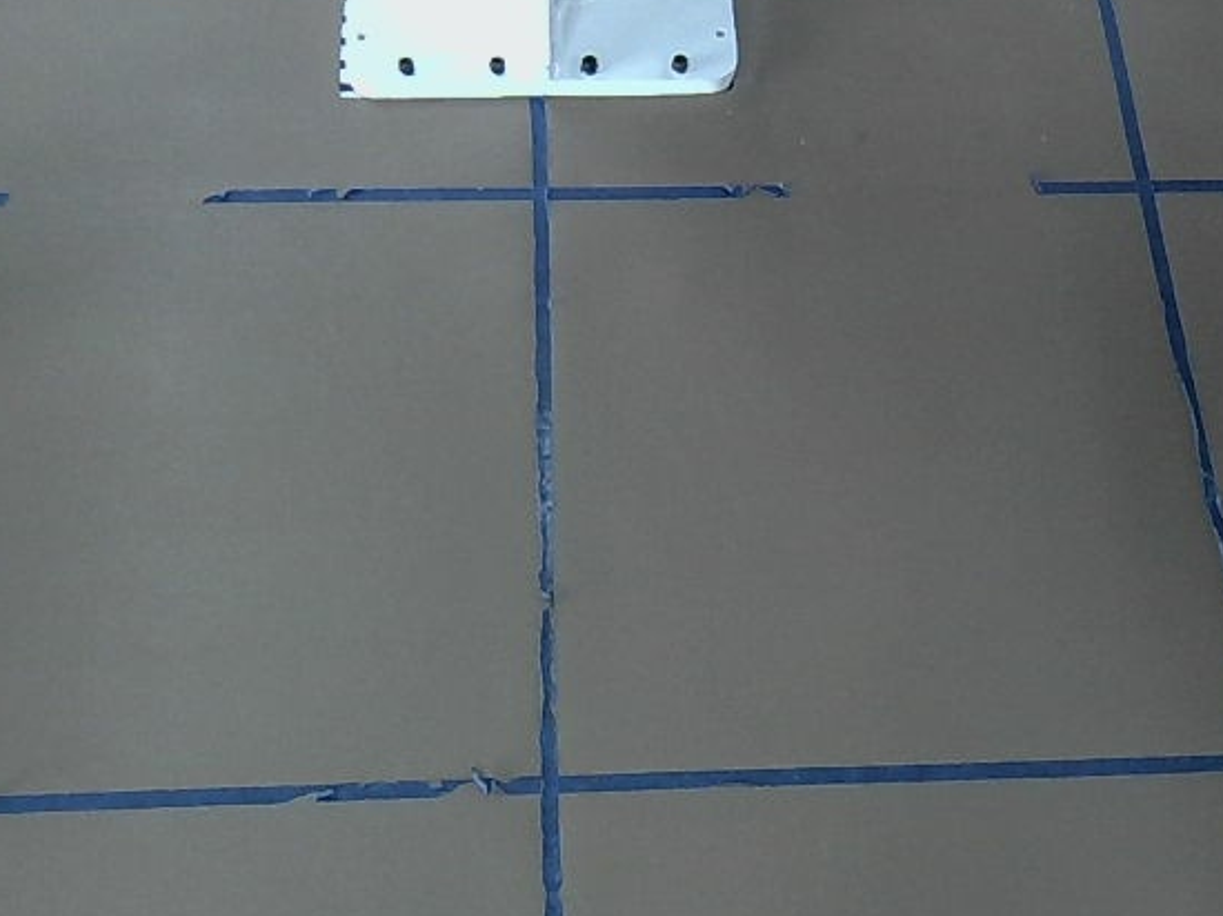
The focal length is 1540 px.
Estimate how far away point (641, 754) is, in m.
0.842
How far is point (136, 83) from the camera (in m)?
1.019
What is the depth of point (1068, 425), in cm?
94.9
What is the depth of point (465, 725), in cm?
85.0
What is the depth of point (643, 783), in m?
0.840
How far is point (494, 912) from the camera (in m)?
0.807
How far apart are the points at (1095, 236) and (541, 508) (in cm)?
41.1
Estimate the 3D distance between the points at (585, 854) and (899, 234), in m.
0.460
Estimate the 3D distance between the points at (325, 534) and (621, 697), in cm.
19.7
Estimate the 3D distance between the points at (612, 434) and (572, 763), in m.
0.209
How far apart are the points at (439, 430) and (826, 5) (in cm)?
43.0
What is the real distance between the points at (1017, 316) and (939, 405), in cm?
8.5
